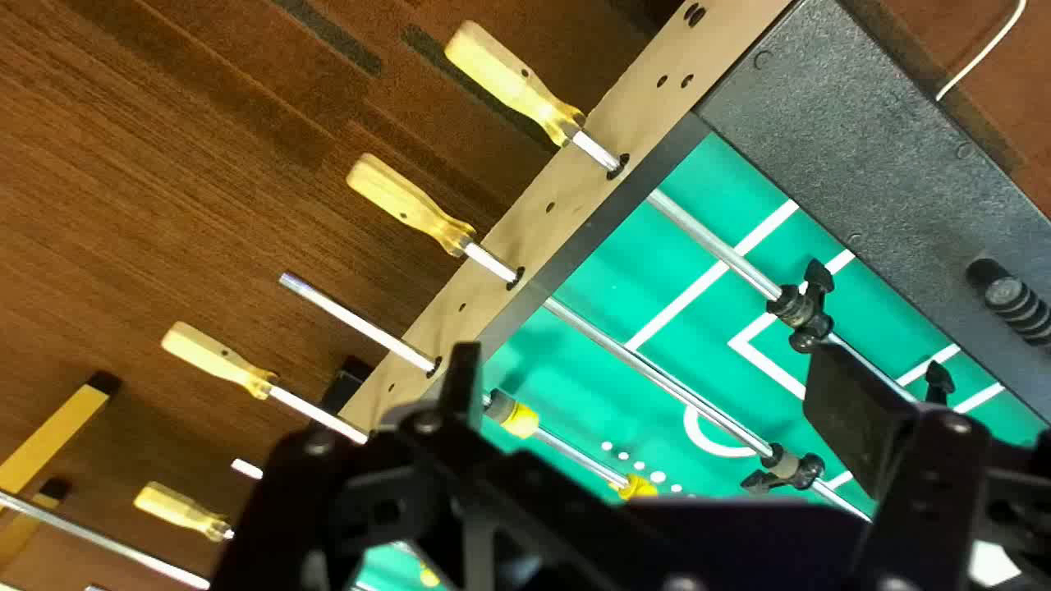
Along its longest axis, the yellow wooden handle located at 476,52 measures 12.2 cm.
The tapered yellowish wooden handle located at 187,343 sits 63.5 cm from the camera.
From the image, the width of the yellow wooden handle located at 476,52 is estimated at 3.4 cm.
